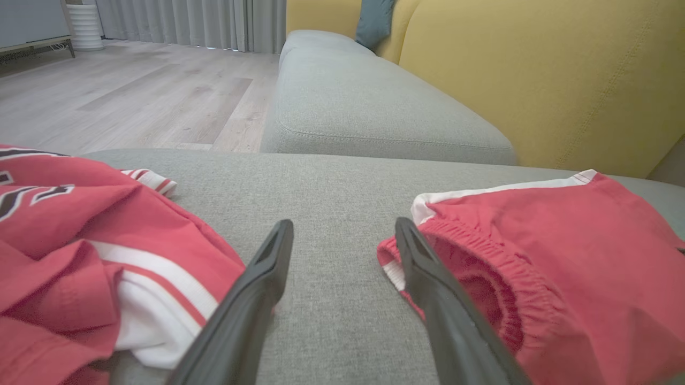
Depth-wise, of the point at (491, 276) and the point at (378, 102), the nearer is the point at (491, 276).
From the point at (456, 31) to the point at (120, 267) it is 113.1 cm.
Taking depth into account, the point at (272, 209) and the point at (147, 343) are 12.4 cm apart.
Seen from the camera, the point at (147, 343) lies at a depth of 11.7 cm.
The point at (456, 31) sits 90.5 cm from the camera.
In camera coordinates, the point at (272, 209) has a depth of 22.1 cm.
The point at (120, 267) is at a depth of 12.8 cm.
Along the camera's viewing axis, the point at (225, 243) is 15.7 cm out.
